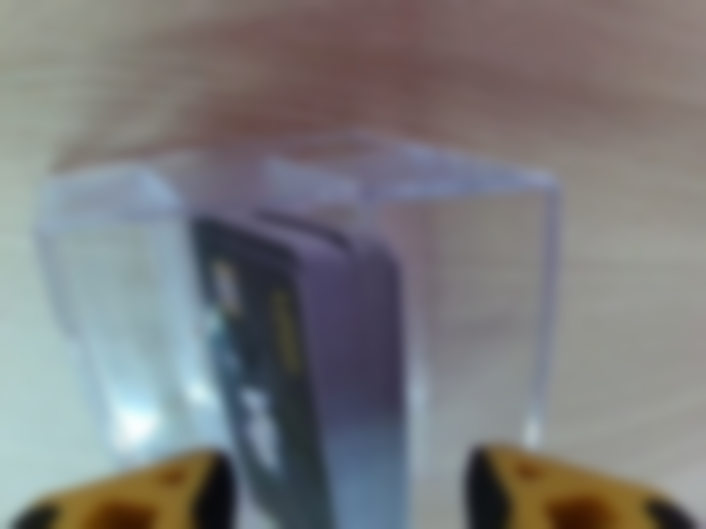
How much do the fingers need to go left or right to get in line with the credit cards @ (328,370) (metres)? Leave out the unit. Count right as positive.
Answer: -0.005
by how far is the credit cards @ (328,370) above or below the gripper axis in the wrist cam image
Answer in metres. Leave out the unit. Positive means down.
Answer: -0.020
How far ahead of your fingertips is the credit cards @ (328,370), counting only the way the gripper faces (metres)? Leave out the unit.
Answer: 0.009
